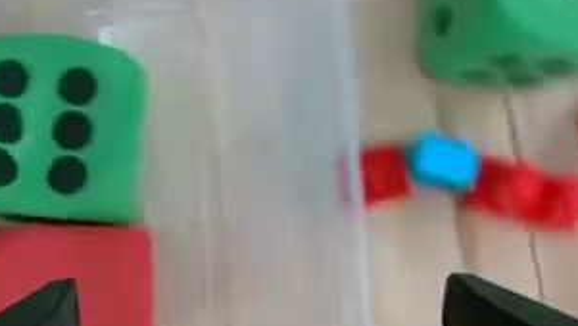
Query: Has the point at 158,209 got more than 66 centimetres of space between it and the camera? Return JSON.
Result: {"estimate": false}
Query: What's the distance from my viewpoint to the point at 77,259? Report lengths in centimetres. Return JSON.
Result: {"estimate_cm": 24.8}
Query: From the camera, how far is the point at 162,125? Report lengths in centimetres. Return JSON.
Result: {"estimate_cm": 34.4}
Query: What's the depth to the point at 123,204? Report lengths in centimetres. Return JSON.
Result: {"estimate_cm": 26.6}
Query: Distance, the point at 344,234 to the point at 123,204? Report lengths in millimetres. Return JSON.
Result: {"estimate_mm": 140}
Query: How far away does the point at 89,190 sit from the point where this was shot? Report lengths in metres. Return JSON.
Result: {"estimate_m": 0.254}
